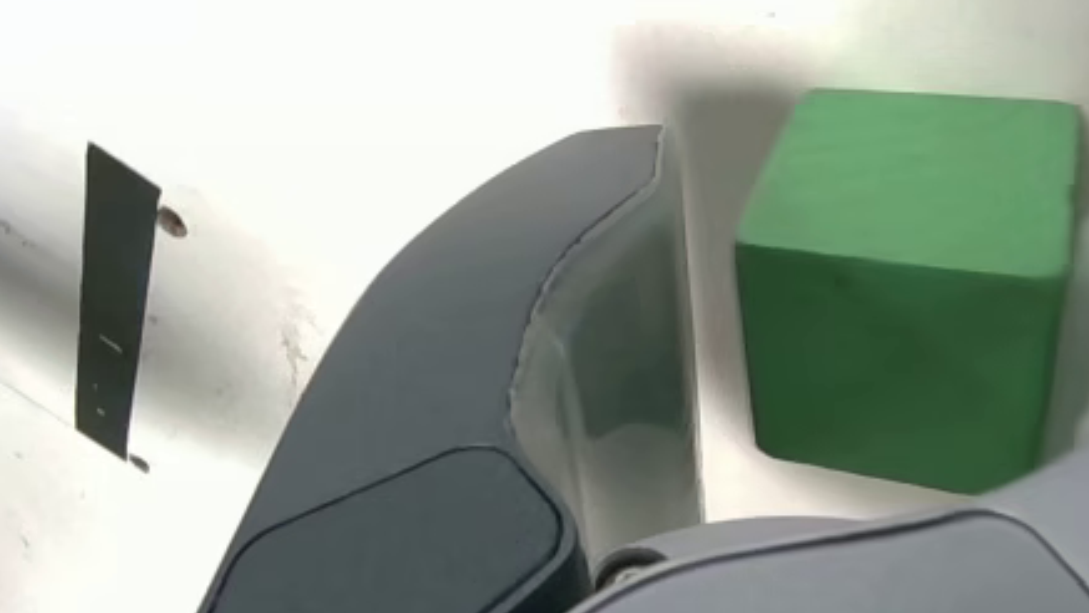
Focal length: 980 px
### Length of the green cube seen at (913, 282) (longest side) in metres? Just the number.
0.054

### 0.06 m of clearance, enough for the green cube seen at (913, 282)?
yes

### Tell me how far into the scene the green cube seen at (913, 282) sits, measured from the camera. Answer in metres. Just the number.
0.111

